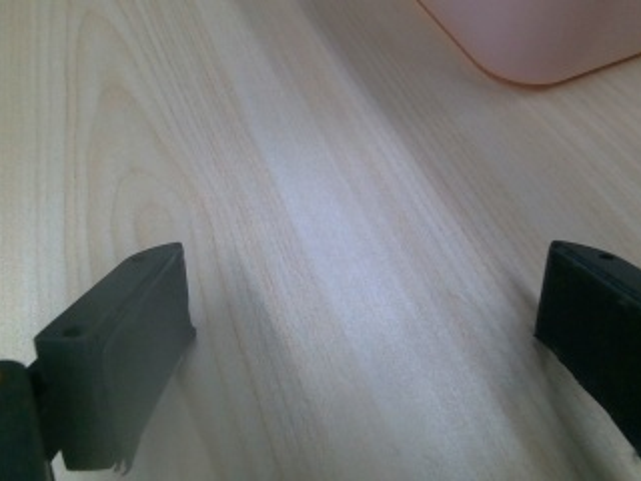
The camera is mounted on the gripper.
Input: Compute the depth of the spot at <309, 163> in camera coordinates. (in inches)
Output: It's 4.8 inches away.
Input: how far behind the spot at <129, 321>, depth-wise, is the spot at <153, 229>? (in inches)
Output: Estimated 2.0 inches.
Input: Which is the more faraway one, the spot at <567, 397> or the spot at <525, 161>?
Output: The farther one is the spot at <525, 161>.
